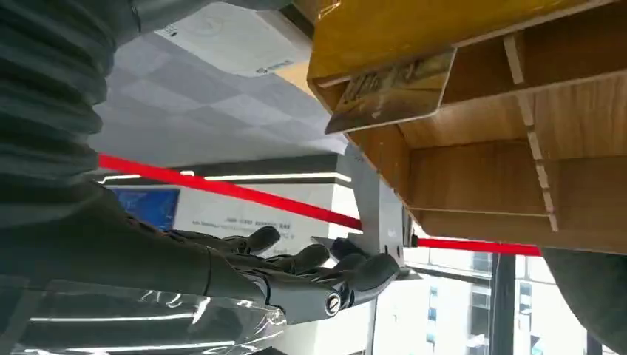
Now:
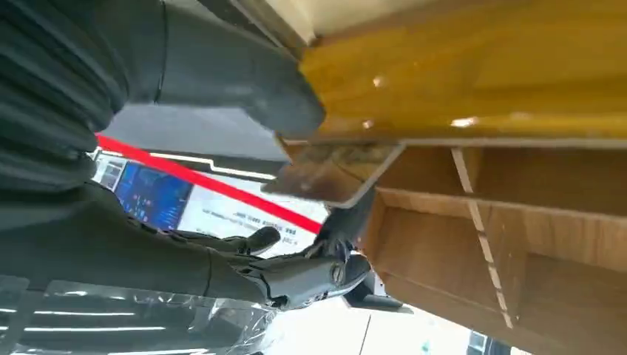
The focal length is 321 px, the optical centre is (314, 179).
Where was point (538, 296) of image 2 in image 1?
[576, 196]
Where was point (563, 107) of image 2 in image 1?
out of view
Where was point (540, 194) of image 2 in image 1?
[597, 65]
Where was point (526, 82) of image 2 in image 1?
out of view
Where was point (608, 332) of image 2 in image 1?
out of view
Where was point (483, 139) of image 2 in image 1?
[543, 15]
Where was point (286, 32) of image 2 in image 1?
out of view
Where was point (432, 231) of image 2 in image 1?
[463, 161]
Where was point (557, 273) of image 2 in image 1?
[590, 172]
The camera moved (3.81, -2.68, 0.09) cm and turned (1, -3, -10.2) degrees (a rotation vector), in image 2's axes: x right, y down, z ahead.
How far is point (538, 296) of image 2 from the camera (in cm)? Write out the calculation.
In image 1: (576, 196)
Lens distortion: small
Without the rotation = (576, 196) rotated by (-1, 3, 10.2) degrees = (598, 252)
Parallax in x = 598 − 538 = 60 px
Pixels from centre = 598 − 314 = 284 px
Depth = (focal length × move right − pixels from centre × move ahead) / parallax = (321 × 3.81 − 284 × 0.09) / 60 = (1223.01 − 25.56) / 60 = 1197.45 / 60 = 20.0 cm
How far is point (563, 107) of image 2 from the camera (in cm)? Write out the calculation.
In image 1: out of view, so can't triangulate
Depth by eye ≈ 9.3 cm
